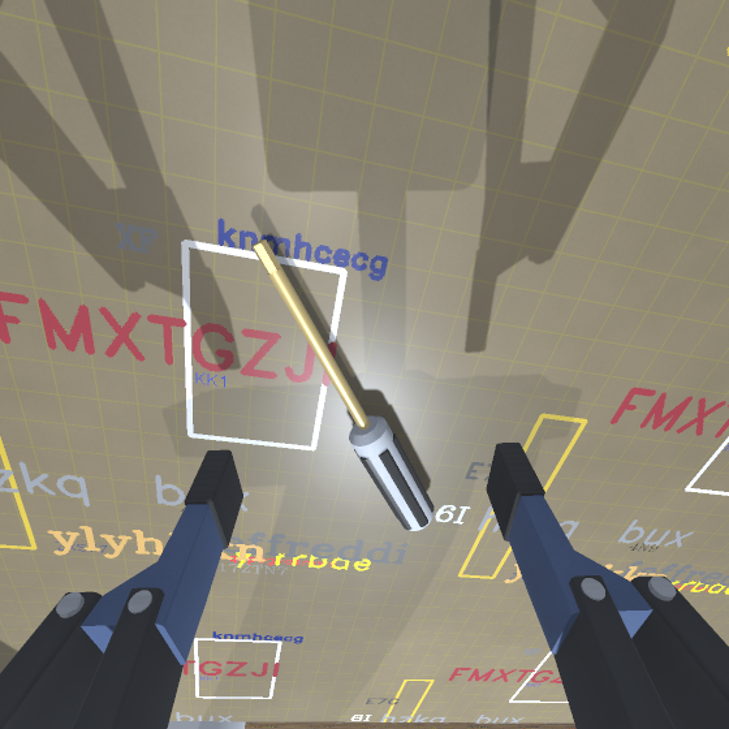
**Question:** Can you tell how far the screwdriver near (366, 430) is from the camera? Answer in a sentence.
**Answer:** It's roughly 15.6 cm from the lens.

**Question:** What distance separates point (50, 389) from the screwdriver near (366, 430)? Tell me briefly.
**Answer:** Approximately 12.8 cm.

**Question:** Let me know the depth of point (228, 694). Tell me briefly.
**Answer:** Depth: 28.8 cm.

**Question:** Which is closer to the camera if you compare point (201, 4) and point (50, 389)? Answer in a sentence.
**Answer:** That would be point (201, 4).

